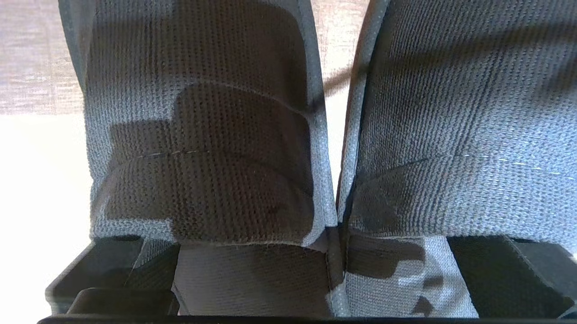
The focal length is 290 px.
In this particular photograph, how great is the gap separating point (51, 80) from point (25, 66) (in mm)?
12

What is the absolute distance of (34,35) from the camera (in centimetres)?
12.2

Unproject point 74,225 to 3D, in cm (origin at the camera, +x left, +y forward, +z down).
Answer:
(10.3, 13.8, 3.1)

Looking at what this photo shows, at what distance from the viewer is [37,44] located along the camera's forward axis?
0.403 ft

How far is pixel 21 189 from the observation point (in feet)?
0.44

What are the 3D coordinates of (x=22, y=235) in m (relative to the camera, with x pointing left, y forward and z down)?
(0.129, 0.138, 0.036)

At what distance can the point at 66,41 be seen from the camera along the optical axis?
0.403 ft

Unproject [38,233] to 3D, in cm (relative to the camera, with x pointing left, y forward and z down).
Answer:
(12.1, 13.8, 3.5)

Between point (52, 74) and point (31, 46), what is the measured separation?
1.3 cm

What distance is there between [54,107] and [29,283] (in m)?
0.09

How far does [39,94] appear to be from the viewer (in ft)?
0.41

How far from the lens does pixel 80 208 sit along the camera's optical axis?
0.447 ft

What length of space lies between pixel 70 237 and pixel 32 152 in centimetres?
4.3

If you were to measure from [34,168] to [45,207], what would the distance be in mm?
19

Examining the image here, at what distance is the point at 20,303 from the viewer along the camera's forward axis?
145mm

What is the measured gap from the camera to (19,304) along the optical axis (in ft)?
0.47

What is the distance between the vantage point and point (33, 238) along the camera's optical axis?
0.455ft
